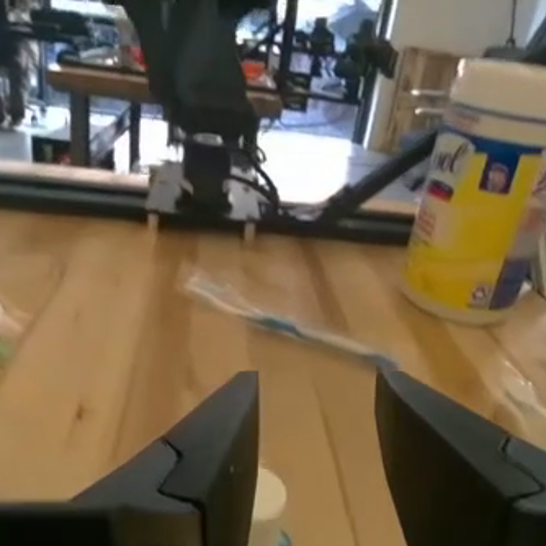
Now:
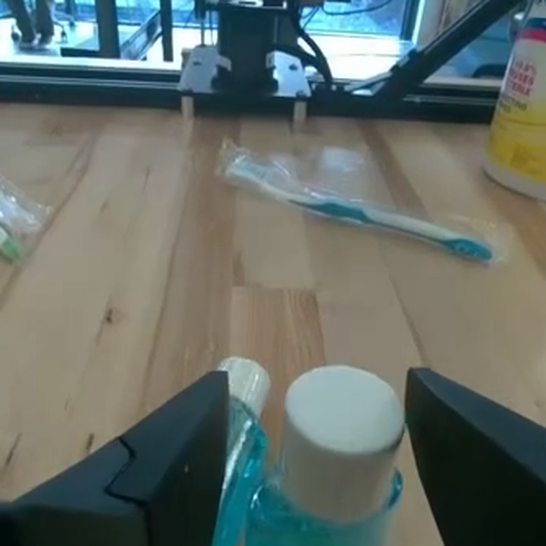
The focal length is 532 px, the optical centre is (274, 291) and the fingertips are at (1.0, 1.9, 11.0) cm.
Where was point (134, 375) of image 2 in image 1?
[100, 465]
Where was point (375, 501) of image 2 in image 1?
out of view
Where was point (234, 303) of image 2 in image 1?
[184, 405]
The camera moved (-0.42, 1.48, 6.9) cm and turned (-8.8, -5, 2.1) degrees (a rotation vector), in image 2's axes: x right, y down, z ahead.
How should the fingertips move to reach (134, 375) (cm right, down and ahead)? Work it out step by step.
Same point in image 1: (100, 465)
Lens distortion: small
Without the rotation = (100, 465) rotated by (8.8, 5, -2.1) degrees = (160, 380)
Disparity in x = 160 − 134 = 26 px
Pixels from centre = 160 − 274 = -114 px
Depth = (focal length × move right − pixels from centre × move ahead) ÷ disparity = (532 × (-0.42) − (-114) × 6.9) ÷ 26 = (-223.44 − (-786.6)) ÷ 26 = 563.16 ÷ 26 = 21.7 cm
Right of the camera = (x − centre x) × depth ÷ focal length = (134 − 274) × 21.7 ÷ 532 = -5.7 cm
Down from the camera = (y − centre y) × depth ÷ focal length = (375 − 291) × 21.7 ÷ 532 = 3.4 cm
Offset = (right, down, depth) − fingertips = (-5.7, 3.4, 21.7) − (1.0, 1.9, 11.0) = (-6.7, 1.5, 10.7) cm
Between the fingers? no
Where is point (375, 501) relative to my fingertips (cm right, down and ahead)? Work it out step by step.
Same point in image 1: out of view, so can't triangulate
Estimated depth ≈ 9.7 cm
Right of the camera = (x − centre x) × depth ÷ focal length = (375 − 274) × 9.7 ÷ 532 = 1.8 cm
Down from the camera = (y − centre y) × depth ÷ focal length = (501 − 291) × 9.7 ÷ 532 = 3.8 cm
Offset = (right, down, depth) − fingertips = (1.8, 3.8, 9.7) − (1.0, 1.9, 11.0) = (0.8, 1.9, -1.3) cm
Between the fingers? maybe
